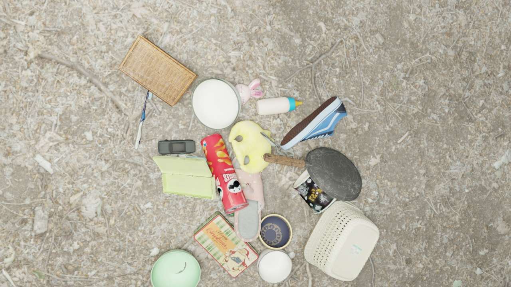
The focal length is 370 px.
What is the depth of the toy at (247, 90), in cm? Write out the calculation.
Edge pixels: (236, 88), (260, 79)
Actual size across the line of sight ≈ 7.8 cm
Size in the image = √((260 - 236)² + (88 - 79)²) = 26 px
Depth = focal length · actual size / size in the image = 370 · 7.8 / 26 = 111.0 cm
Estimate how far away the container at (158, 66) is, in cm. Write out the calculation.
Edge pixels: (127, 51), (185, 92)
Actual size across the line of sight ≈ 20.0 cm
Size in the image = √((185 - 127)² + (92 - 51)²) = 71 px
Depth = focal length · actual size / size in the image = 370 · 20.0 / 71 = 104.2 cm
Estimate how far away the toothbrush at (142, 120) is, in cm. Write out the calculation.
Edge pixels: (150, 91), (135, 148)
Actual size across the line of sight ≈ 17.6 cm
Size in the image = √((150 - 135)² + (148 - 91)²) = 59 px
Depth = focal length · actual size / size in the image = 370 · 17.6 / 59 = 110.4 cm
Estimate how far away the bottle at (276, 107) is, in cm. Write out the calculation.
Edge pixels: (256, 108), (302, 103)
Actual size across the line of sight ≈ 14.5 cm
Size in the image = √((302 - 256)² + (108 - 103)²) = 46 px
Depth = focal length · actual size / size in the image = 370 · 14.5 / 46 = 116.6 cm
